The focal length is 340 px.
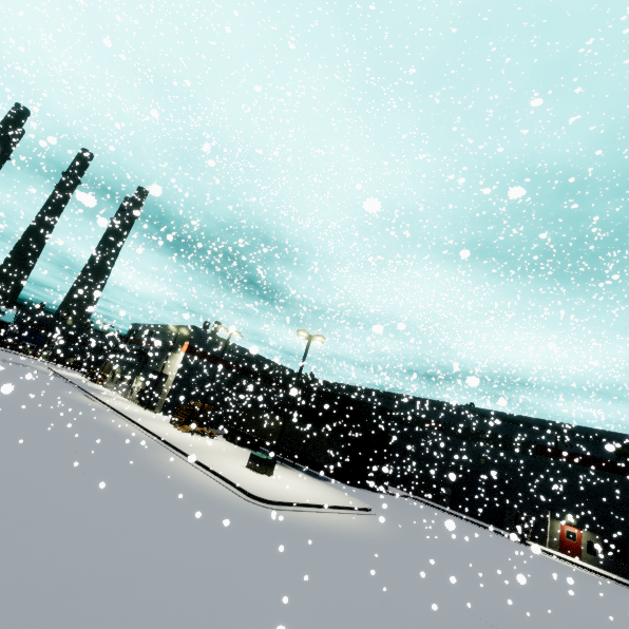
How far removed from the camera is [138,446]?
1978 cm

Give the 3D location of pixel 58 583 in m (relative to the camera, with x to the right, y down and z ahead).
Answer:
(-4.90, 5.15, 6.30)

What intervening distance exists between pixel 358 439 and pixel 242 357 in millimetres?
20264

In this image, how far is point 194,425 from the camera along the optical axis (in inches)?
193

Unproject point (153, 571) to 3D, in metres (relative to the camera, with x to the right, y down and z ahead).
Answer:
(-3.73, 5.97, 7.69)

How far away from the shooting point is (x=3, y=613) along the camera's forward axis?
5215 mm

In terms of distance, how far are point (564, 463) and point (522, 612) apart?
24.1 meters

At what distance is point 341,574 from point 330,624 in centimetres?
326

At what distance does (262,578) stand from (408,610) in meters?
4.55

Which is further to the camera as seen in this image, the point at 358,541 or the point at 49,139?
the point at 358,541

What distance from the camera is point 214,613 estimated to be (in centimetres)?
691

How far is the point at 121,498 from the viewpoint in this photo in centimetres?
1129

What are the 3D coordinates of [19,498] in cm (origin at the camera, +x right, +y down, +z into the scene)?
(-810, 508, 903)

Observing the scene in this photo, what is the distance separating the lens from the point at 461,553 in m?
19.0

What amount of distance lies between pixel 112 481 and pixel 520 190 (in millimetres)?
15431

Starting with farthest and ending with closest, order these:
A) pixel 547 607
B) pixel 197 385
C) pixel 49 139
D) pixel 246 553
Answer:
pixel 197 385 → pixel 547 607 → pixel 246 553 → pixel 49 139

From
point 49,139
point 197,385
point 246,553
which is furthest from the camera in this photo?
point 197,385

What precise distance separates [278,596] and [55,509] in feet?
21.3

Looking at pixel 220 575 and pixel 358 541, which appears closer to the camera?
pixel 220 575

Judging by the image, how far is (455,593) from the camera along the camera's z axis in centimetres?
1250

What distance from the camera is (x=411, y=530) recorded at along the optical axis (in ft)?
68.2

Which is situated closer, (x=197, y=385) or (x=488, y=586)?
(x=488, y=586)

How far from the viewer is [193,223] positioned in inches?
464
